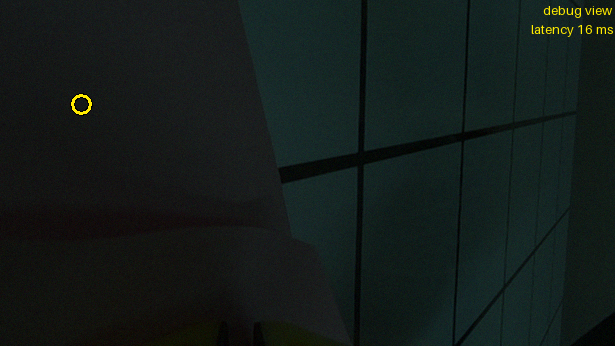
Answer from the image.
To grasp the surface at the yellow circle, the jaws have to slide left.
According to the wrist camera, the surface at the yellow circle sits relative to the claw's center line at 2 inches up.
